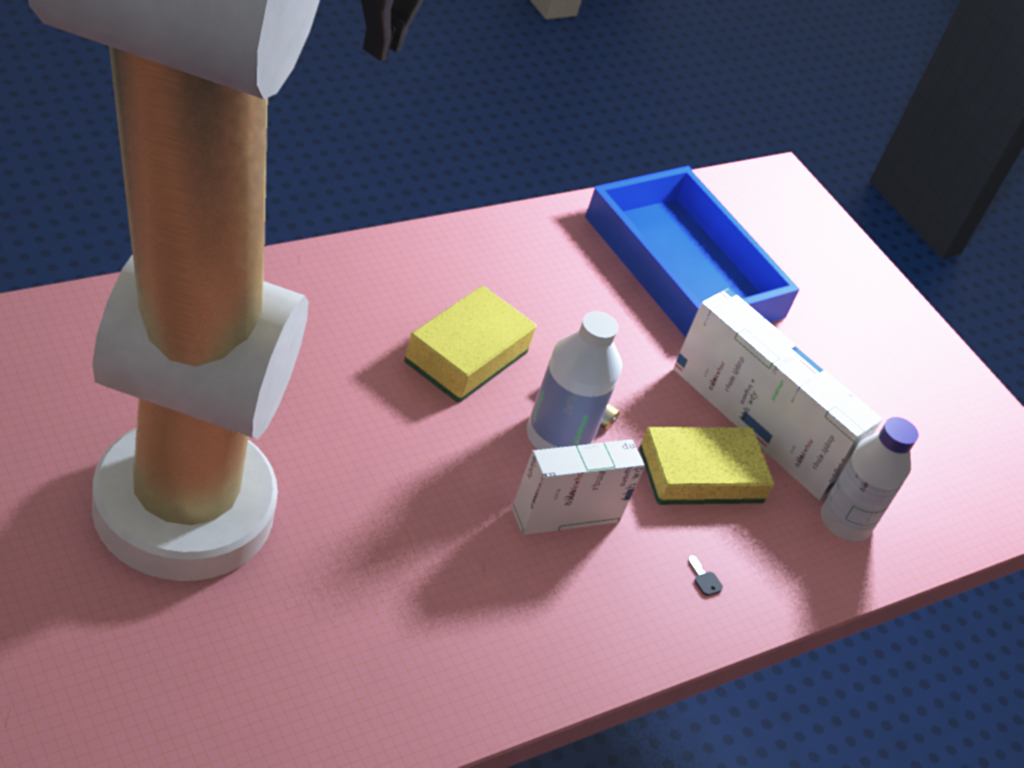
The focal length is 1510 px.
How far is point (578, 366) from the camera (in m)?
1.247
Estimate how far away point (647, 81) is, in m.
3.178
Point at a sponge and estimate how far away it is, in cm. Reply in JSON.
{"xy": [705, 466], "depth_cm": 131.1}
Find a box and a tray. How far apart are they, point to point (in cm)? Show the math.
Box: at (577, 486), depth: about 122.0 cm
Tray: at (687, 246), depth: about 155.6 cm
Gap in the image plane: about 25.8 cm
Depth gap = 155.6 - 122.0 = 33.6 cm
Total distance = sqrt(gap in the image plane^2 + depth gap^2) = sqrt(25.8^2 + 33.6^2) = 42.4 cm
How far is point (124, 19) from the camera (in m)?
0.708
